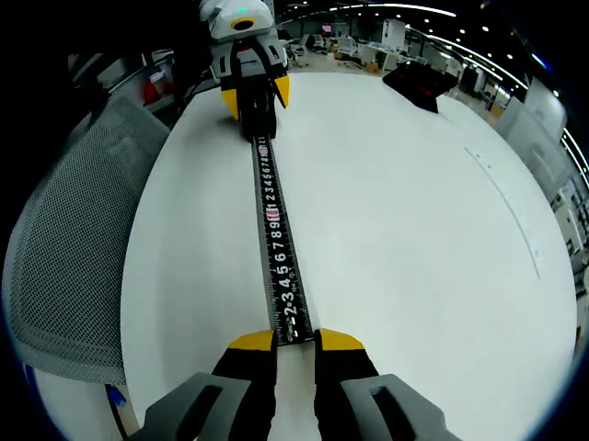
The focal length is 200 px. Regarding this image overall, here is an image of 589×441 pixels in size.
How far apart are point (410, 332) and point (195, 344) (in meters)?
0.166

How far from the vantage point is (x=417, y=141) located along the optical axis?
0.231 meters

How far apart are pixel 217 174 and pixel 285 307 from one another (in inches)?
6.35

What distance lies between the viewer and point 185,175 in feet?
0.669

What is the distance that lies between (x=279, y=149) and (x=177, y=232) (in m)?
0.148

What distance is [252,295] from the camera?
0.449ft

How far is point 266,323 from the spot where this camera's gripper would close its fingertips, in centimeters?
2.6

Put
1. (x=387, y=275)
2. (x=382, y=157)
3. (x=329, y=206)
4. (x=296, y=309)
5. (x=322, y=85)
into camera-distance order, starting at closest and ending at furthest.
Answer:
(x=296, y=309)
(x=387, y=275)
(x=329, y=206)
(x=382, y=157)
(x=322, y=85)

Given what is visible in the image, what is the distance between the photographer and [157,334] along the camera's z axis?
4.58 inches

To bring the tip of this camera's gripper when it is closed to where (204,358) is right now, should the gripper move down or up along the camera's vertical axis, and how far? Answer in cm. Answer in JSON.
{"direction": "down", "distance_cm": 3.3}

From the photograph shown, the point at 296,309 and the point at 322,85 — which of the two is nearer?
the point at 296,309

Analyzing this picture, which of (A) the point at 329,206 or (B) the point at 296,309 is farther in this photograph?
(A) the point at 329,206

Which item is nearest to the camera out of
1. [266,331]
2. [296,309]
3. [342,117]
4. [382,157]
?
[266,331]

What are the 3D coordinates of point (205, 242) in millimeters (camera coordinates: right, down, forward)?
(-81, 9, 159)

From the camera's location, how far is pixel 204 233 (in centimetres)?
16.3

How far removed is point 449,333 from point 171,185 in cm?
33.0

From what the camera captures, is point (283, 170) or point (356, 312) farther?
point (283, 170)

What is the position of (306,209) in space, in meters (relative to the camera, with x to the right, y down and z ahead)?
(0.008, -0.020, 0.172)

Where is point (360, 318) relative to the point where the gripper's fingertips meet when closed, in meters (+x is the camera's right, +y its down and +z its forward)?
(0.042, 0.001, 0.001)

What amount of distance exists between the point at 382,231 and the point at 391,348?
0.098 meters

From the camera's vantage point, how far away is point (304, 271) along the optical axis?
5.73 inches

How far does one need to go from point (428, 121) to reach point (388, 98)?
10.2 cm

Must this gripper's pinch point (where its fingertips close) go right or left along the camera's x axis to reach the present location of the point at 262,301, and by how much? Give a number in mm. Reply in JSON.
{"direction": "left", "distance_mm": 29}

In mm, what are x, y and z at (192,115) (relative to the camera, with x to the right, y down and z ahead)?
(-226, -253, 321)

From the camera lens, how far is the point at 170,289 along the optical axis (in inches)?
5.38

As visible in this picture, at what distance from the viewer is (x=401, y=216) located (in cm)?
16.7

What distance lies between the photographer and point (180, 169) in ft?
0.689
